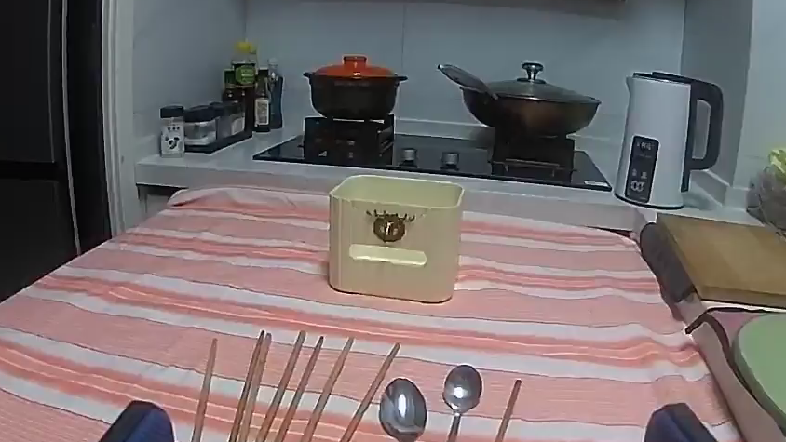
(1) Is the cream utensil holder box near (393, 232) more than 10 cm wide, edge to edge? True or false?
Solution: true
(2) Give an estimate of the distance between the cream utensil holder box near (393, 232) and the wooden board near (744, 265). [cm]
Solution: 46.1 cm
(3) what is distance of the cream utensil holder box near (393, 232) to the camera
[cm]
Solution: 69.1 cm
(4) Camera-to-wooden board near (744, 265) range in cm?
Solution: 65.6 cm
